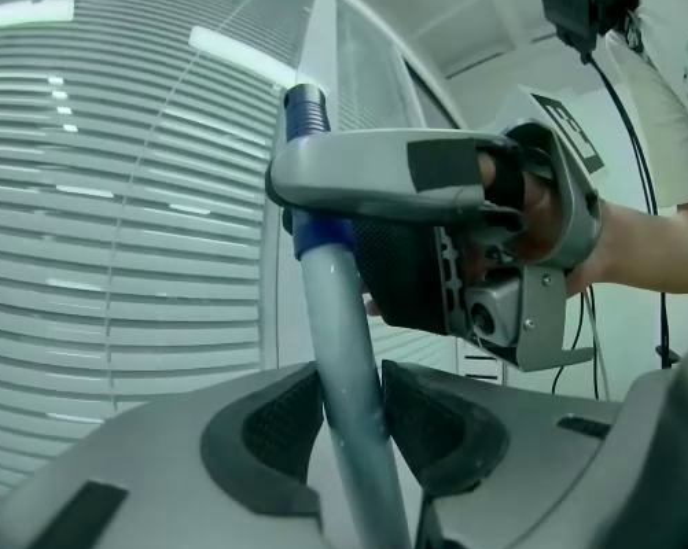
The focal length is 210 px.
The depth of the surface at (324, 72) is 13.0 inches.
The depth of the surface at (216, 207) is 7.8 inches.
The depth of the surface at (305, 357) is 9.3 inches.
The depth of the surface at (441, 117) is 45.6 inches.
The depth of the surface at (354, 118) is 14.9 inches.
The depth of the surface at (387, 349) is 13.7 inches.
